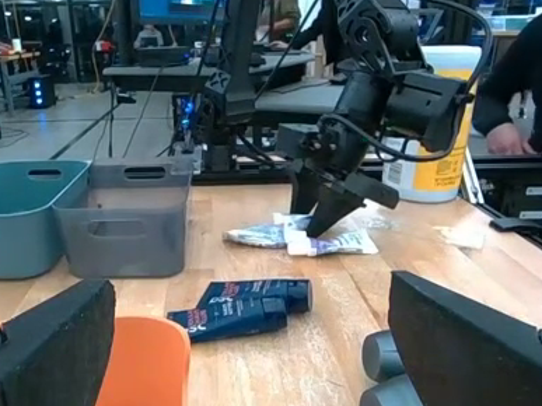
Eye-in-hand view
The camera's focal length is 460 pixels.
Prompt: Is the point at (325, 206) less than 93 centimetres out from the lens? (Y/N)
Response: Y.

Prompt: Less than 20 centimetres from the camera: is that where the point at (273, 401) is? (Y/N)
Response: N.

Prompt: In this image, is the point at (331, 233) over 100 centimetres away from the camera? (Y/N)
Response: N.

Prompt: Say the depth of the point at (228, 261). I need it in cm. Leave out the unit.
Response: 51.1

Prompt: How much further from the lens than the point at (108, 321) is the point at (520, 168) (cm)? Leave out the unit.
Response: 70.8

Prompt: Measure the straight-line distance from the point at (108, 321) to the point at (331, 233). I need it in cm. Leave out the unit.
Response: 50.6

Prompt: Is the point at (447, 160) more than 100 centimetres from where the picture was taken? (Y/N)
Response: N.

